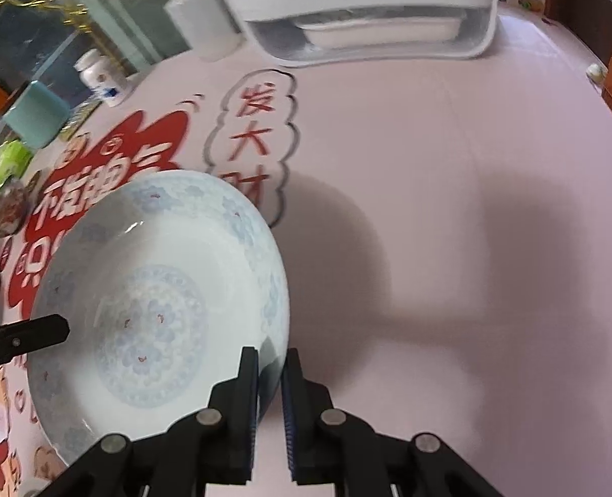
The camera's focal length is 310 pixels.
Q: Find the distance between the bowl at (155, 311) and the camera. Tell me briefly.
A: About 0.151 m.
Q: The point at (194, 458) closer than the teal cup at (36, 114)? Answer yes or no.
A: Yes.
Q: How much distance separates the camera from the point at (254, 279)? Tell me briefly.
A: Around 0.137 m.
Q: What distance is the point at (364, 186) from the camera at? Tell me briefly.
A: Somewhere near 0.212 m.
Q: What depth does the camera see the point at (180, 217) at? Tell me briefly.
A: About 0.166 m from the camera.
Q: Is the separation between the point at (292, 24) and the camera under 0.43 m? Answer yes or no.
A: Yes.
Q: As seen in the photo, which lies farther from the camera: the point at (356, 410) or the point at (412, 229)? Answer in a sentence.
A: It would be the point at (412, 229).
